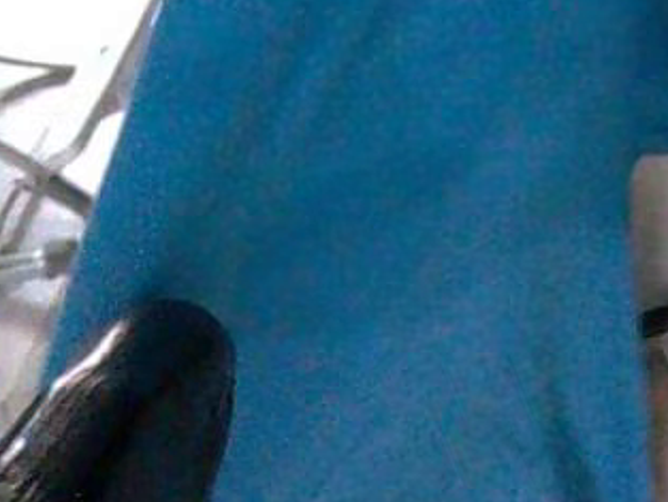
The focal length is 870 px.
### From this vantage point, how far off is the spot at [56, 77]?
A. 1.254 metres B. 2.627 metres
A

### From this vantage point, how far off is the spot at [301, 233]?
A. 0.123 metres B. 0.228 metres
A

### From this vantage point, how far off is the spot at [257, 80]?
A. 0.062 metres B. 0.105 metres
B

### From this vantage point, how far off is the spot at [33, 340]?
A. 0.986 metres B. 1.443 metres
A

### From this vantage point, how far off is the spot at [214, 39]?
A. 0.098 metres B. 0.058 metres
A

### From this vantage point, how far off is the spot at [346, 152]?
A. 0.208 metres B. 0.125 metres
B

